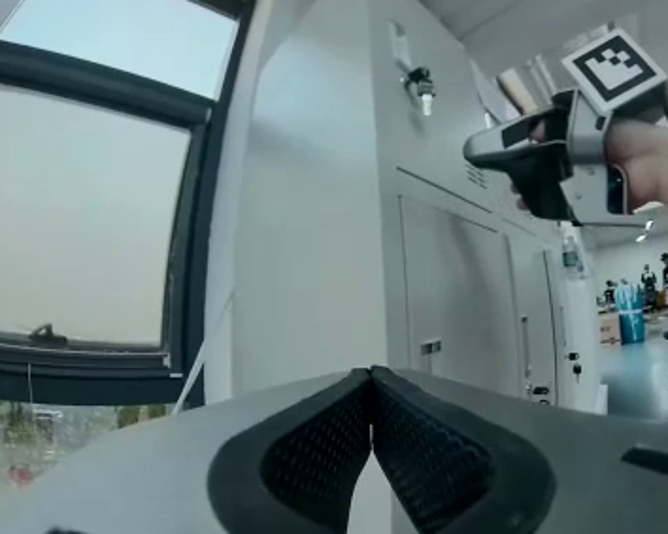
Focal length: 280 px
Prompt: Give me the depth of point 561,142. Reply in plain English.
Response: About 18.7cm from the camera.

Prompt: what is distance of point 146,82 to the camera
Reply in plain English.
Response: Approximately 70.8cm.

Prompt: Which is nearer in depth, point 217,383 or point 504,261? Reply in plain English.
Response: I'd say point 504,261.

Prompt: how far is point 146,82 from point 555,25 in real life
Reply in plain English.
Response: Around 195.7cm, point to point.

